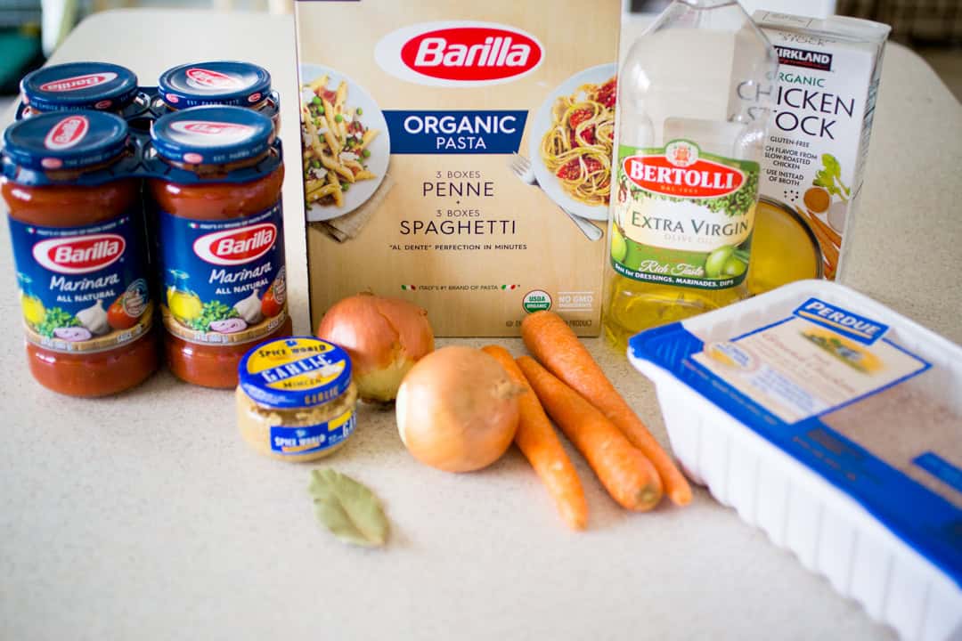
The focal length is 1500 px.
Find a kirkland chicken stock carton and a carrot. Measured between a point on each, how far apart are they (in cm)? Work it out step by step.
Kirkland chicken stock carton: pixel (821, 121), depth ≈ 95.4 cm
Carrot: pixel (599, 392), depth ≈ 92.1 cm
Gap across the image ≈ 22.4 cm
Depth gap = 95.4 - 92.1 = 3.3 cm
Straight-line distance = sqrt(gap across the image^2 + depth gap^2) = sqrt(22.4^2 + 3.3^2) = 22.6 cm
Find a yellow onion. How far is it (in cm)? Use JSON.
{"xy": [457, 409], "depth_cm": 84.0}
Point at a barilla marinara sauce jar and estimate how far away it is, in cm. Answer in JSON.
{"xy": [217, 239], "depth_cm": 86.9}
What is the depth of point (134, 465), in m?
0.88
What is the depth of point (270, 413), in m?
0.85
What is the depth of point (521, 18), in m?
0.91
